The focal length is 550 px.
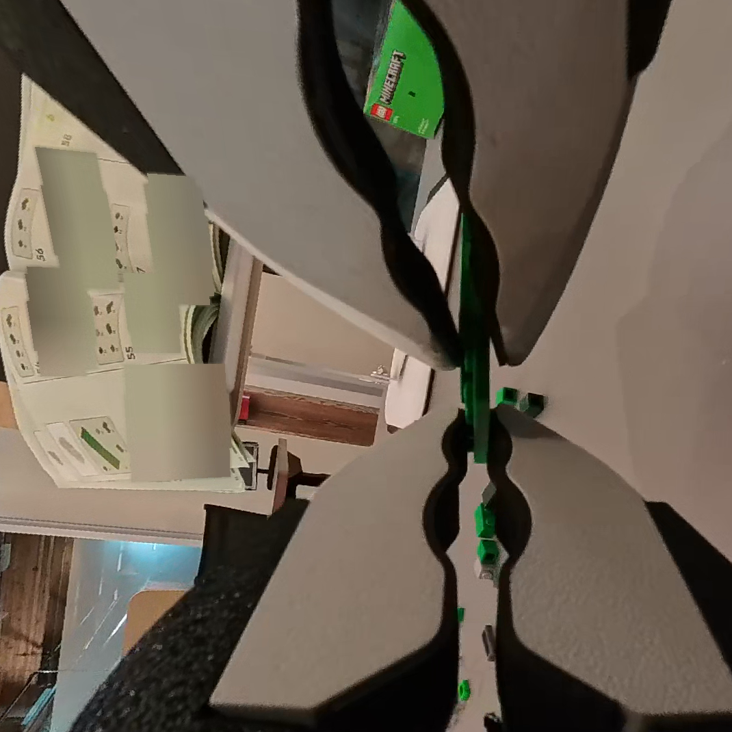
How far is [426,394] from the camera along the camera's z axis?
45.5 centimetres

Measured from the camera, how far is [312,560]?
8.3 centimetres

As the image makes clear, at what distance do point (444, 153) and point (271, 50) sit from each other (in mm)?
27

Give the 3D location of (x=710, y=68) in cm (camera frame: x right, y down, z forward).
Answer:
(11.8, -9.9, 18.3)

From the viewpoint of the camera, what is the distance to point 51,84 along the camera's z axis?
8.3 cm

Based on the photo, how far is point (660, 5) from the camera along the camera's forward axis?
68 millimetres

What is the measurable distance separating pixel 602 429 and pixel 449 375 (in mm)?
216

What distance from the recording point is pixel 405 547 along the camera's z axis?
83mm

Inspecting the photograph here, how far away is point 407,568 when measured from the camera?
7.9 centimetres

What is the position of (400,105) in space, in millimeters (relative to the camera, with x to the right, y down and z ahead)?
(47, -253, 604)

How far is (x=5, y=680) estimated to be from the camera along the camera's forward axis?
151.93 inches

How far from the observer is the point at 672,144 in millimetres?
195

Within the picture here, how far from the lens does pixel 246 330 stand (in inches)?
19.73

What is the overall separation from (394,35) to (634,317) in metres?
0.432

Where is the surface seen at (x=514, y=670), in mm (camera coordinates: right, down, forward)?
(19, 39, 63)
